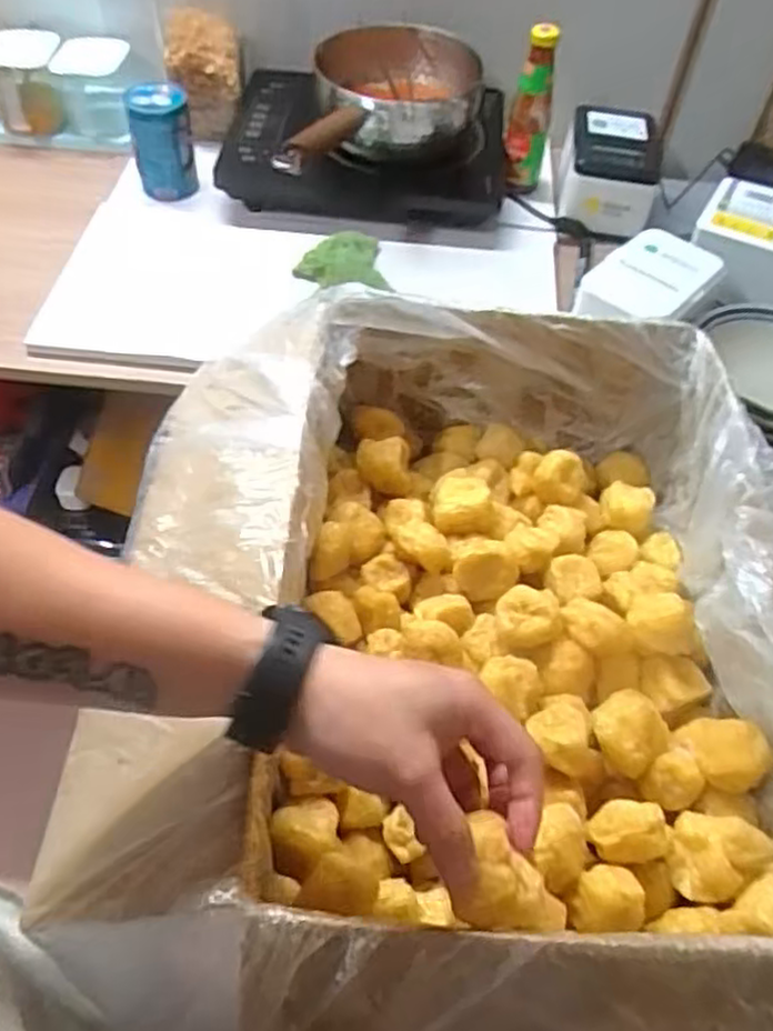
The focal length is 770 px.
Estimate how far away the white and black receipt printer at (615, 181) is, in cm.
98.9
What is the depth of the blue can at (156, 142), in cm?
94.2
